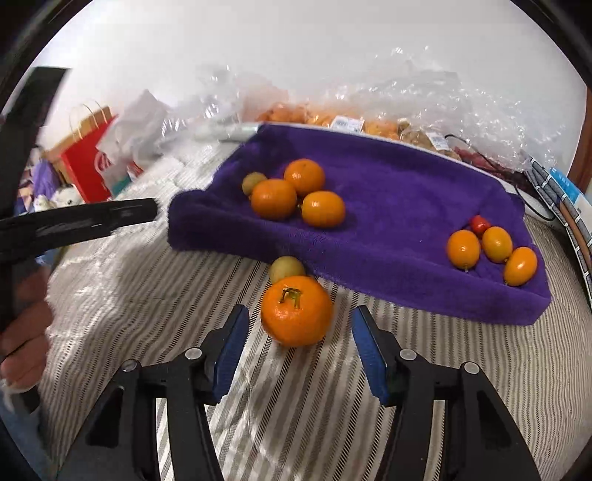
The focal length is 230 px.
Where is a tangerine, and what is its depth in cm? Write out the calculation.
Location: (296, 308)
Edge pixels: (260, 311), (332, 311)
Span in pixels = 332 - 260 = 72 px
Real span: about 3.9 cm
Distance = focal length * real span / span in pixels = 230 * 3.9 / 72 = 12.5 cm
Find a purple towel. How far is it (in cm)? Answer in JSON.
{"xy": [407, 197], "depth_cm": 22.8}
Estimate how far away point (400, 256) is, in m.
0.13
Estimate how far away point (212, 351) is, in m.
0.08
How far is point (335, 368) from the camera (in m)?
0.12
